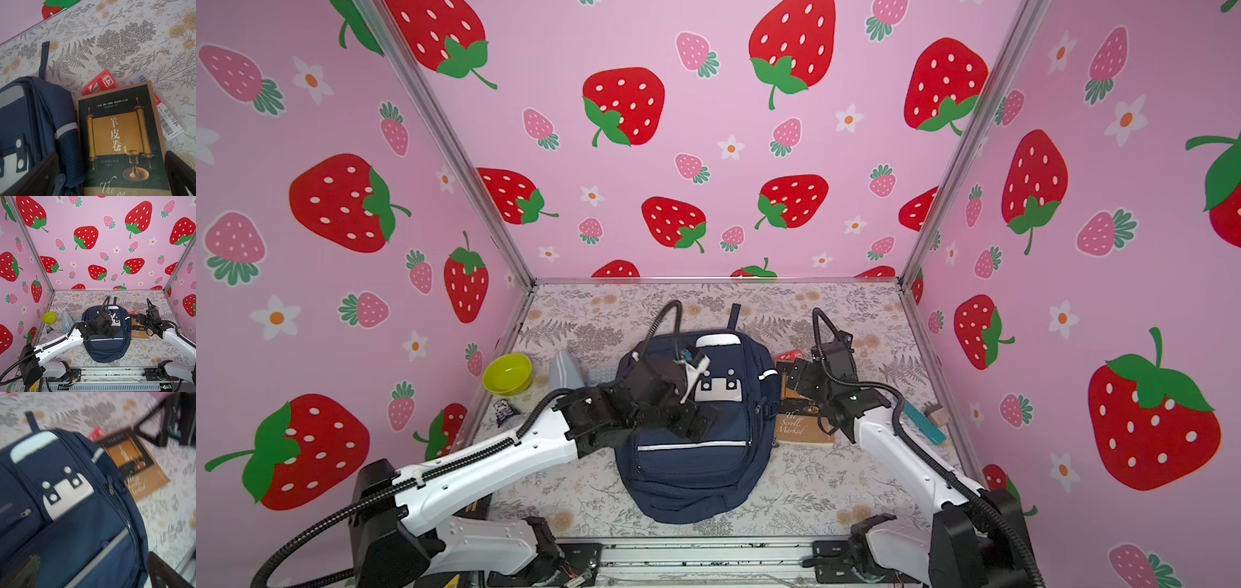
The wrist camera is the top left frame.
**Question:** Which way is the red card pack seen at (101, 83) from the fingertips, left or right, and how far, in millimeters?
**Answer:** 20 mm to the left

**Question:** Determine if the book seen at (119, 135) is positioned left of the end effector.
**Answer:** no

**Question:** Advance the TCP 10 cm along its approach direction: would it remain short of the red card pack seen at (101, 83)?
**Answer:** yes

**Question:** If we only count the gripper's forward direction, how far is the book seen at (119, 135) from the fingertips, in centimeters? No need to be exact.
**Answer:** 7 cm

